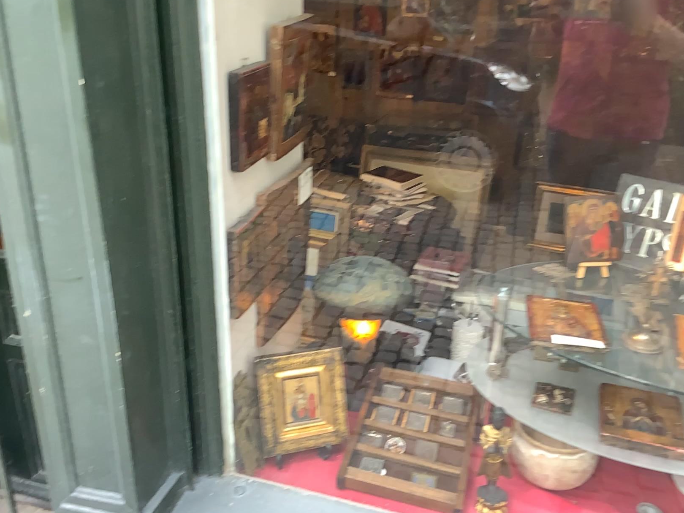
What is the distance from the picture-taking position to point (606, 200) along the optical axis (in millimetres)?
1009

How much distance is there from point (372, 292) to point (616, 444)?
0.55 meters

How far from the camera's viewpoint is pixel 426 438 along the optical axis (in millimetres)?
1536

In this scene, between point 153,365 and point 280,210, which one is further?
point 280,210

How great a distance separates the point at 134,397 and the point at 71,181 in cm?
41

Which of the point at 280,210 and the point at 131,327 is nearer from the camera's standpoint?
the point at 131,327

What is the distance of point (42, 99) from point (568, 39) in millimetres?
746

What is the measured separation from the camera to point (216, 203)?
1.18 m

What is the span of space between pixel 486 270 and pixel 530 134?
0.23m

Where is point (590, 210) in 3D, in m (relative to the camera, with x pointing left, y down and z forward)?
(-0.37, -0.07, 1.02)

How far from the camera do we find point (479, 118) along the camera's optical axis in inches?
39.6

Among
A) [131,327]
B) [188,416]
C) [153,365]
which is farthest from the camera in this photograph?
[188,416]

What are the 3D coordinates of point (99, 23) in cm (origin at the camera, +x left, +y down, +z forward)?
(34, -33, 93)

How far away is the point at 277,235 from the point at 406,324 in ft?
1.17

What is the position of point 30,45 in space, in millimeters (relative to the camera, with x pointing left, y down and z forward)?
(444, -300, 944)

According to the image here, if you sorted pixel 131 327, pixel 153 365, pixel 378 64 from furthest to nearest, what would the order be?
pixel 153 365, pixel 131 327, pixel 378 64

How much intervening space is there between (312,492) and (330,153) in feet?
2.36

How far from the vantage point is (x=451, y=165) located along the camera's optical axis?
1.04m

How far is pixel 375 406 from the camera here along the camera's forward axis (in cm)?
163

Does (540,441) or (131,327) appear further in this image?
(540,441)

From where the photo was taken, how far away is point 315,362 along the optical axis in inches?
59.7

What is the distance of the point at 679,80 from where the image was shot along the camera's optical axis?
91 centimetres

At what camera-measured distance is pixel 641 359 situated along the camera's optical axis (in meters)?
1.21
